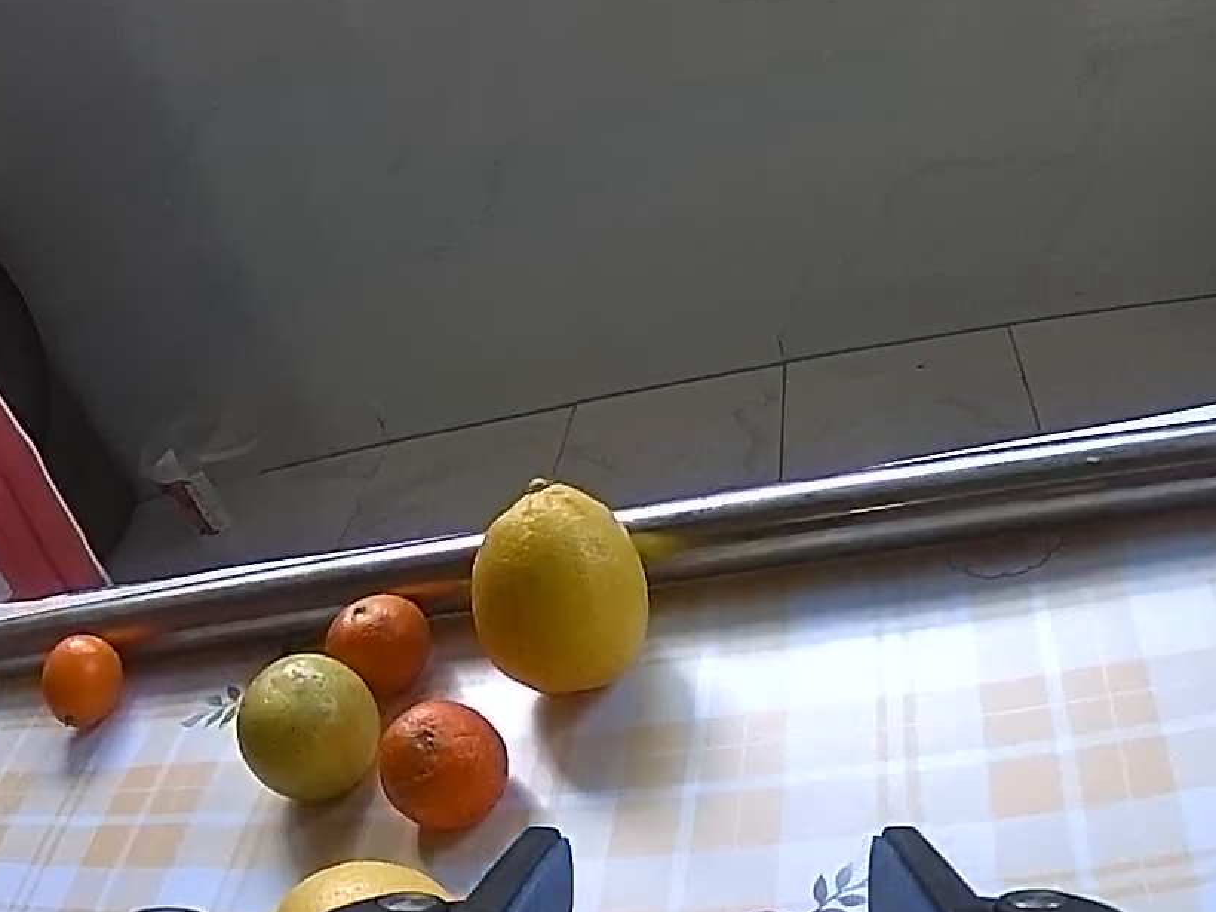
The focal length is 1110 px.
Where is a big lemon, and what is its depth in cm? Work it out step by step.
Location: (558, 580)
Edges: (559, 484), (559, 691)
Apparent size = 691 - 484 = 207 px
Actual size: about 6.3 cm
Depth = focal length * actual size / apparent size = 1110 * 6.3 / 207 = 33.8 cm
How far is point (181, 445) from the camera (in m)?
1.567
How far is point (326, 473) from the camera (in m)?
1.586
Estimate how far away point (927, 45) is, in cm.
115.6
